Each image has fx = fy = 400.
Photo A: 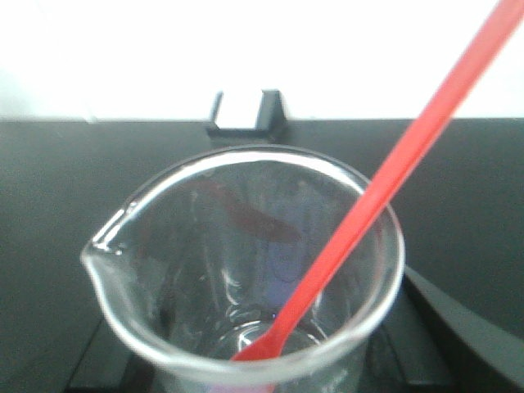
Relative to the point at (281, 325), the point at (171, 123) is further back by 85 centimetres.
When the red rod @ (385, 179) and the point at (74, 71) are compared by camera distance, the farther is the point at (74, 71).
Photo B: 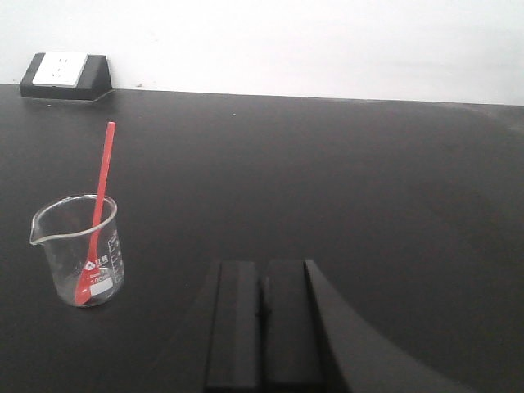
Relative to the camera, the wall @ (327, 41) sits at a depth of 79 centimetres.
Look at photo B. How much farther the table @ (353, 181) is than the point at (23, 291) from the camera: 20 centimetres.
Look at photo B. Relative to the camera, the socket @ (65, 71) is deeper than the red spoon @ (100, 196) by 48 centimetres.
